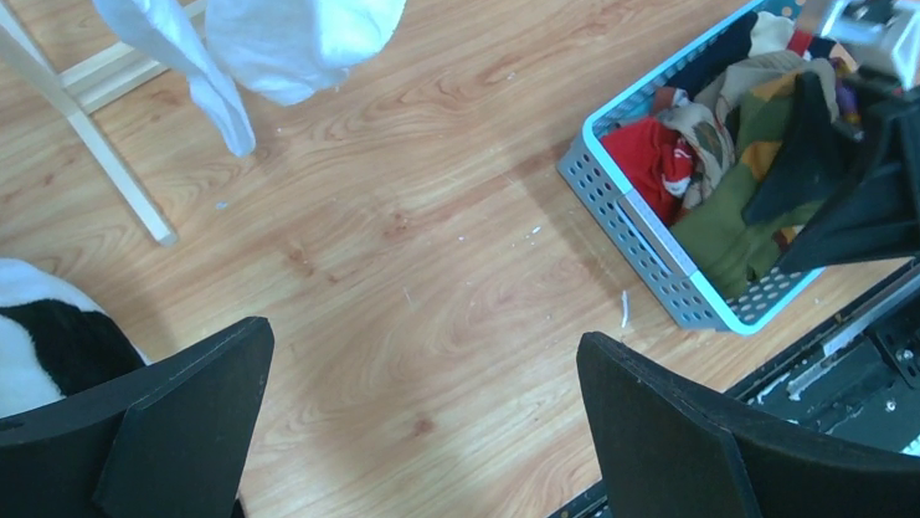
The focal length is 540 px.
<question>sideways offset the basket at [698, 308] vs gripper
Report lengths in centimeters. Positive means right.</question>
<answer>+22.3</answer>
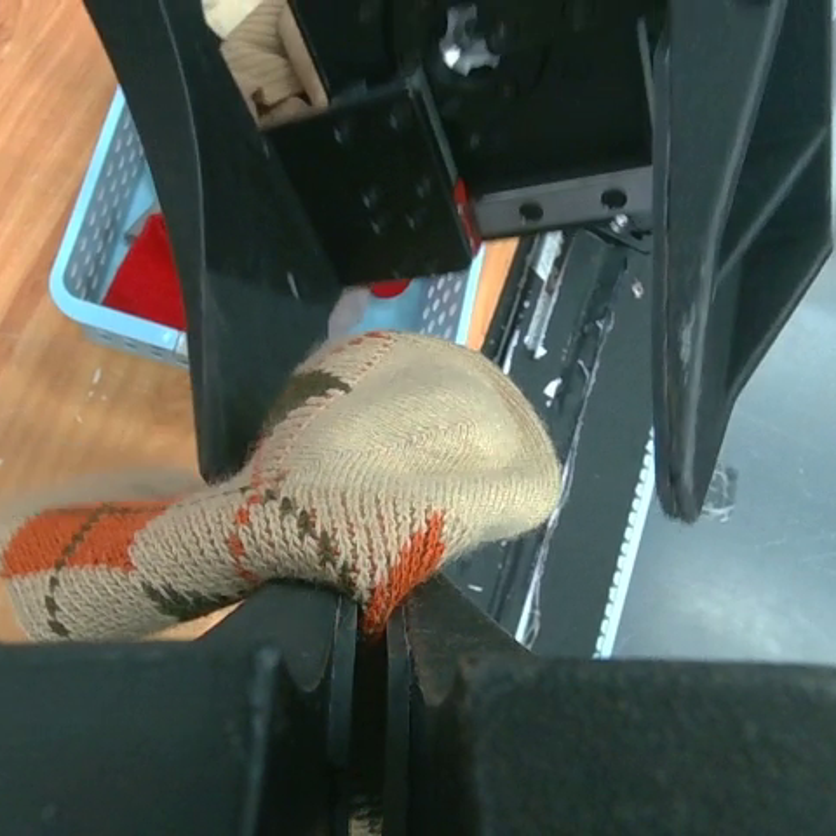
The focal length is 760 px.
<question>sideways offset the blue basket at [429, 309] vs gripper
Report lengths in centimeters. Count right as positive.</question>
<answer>+3.0</answer>
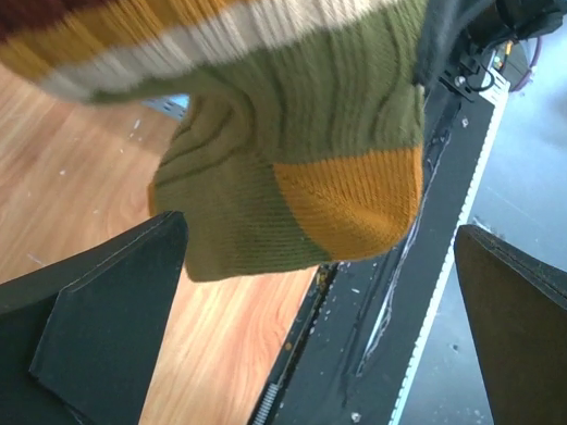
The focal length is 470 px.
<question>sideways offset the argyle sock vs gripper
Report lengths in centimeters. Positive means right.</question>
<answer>-1.2</answer>
